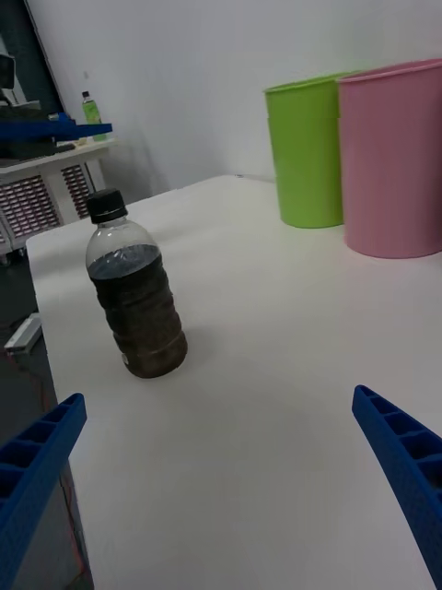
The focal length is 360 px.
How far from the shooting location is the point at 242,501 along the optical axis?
243mm

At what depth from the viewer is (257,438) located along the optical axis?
11.20 inches

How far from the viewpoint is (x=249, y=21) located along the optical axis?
77.1 cm

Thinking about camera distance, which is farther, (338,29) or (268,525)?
(338,29)

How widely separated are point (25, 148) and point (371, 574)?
585 millimetres

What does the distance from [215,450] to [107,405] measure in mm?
125

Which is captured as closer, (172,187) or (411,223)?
(411,223)

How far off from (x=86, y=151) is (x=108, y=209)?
4.687ft

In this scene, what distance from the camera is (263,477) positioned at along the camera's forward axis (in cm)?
25.5

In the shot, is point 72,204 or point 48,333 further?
point 72,204

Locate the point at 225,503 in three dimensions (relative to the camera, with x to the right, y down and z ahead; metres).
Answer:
(0.005, 0.140, 0.244)

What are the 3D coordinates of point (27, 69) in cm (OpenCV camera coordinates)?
(-162.8, -195.4, 306.2)

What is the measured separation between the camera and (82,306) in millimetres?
536

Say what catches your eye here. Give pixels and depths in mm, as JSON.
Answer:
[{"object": "pink bin", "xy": [391, 157], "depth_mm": 423}]

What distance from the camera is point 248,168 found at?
39.63 inches

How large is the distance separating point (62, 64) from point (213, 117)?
2188mm

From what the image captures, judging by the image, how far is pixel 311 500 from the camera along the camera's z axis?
0.772 feet

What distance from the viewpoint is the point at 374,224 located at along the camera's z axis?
1.565ft
